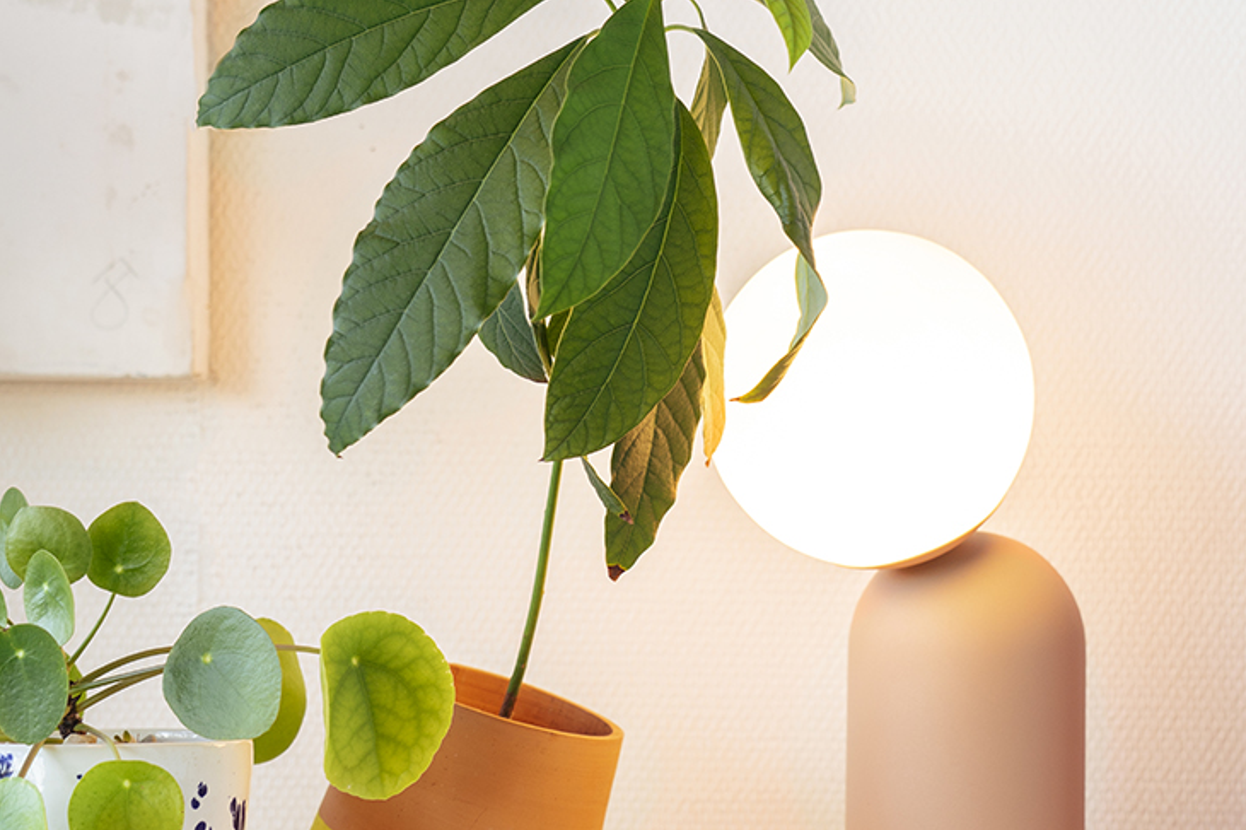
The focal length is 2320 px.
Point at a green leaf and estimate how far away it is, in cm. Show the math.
Location: (439, 250)
Opposite edges: (331, 450), (577, 40)
Apparent size = sqrt((577 - 331)**2 + (450 - 40)**2) = 478 px
Real size ~ 16.3 cm
Distance = focal length * real size / apparent size = 2320 * 16.3 / 478 = 79.1 cm
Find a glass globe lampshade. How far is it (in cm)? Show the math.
Location: (876, 403)
Opposite edges: (825, 559), (931, 241)
Apparent size = sqrt((931 - 825)**2 + (559 - 241)**2) = 335 px
Real size ~ 13.1 cm
Distance = focal length * real size / apparent size = 2320 * 13.1 / 335 = 90.7 cm
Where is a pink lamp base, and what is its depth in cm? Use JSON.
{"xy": [965, 774], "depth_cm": 89.5}
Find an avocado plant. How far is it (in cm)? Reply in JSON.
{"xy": [543, 154], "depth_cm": 82.2}
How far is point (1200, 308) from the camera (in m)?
1.076
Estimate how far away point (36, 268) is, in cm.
102.4
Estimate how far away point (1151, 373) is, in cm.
107.5
